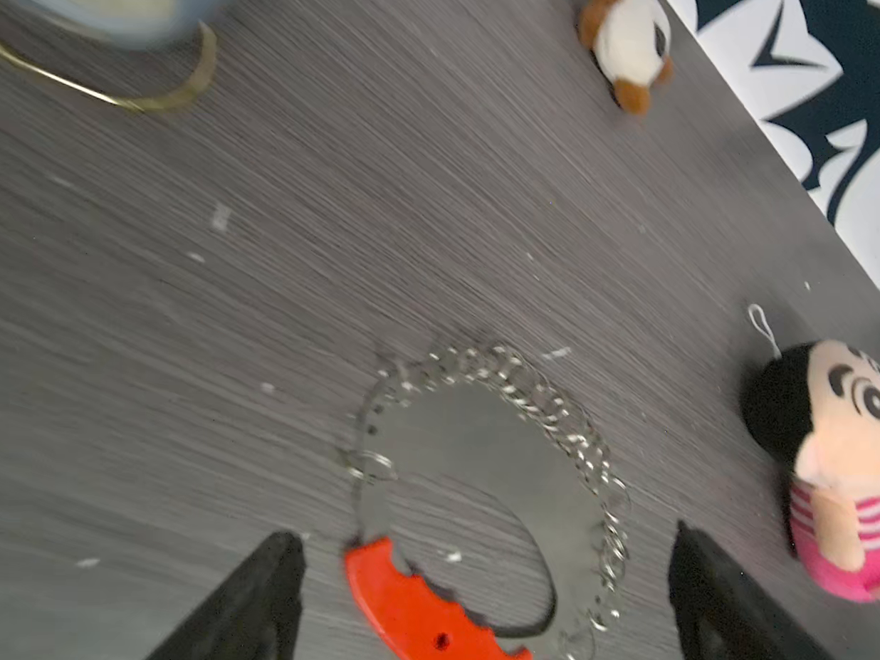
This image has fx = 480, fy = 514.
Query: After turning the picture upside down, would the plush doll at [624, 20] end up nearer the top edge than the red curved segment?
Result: no
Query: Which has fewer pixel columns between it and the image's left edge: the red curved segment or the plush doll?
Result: the red curved segment
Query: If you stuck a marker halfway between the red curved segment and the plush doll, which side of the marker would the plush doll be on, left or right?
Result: right
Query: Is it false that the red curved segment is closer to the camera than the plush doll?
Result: no
